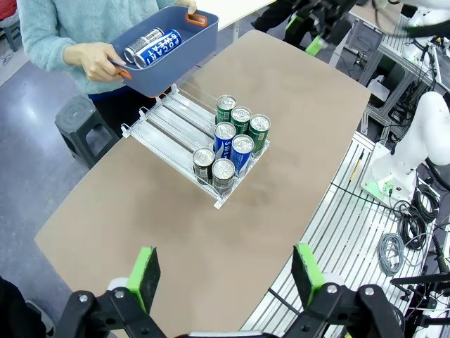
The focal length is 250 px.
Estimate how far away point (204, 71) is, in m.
0.878
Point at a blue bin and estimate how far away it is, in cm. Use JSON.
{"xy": [205, 24], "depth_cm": 62.5}
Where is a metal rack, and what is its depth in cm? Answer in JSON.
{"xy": [177, 127], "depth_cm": 76.0}
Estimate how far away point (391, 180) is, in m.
0.796
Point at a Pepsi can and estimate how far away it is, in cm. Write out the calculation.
Pixel: (242, 144)
Edge pixels: (230, 154), (250, 157)
Span in the image = √((250 - 230)² + (157 - 154)²) = 20 px
Real span ≈ 4.7 cm
Depth = focal length × real span / span in the image = 250 × 4.7 / 20 = 58.8 cm
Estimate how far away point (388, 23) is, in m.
1.276
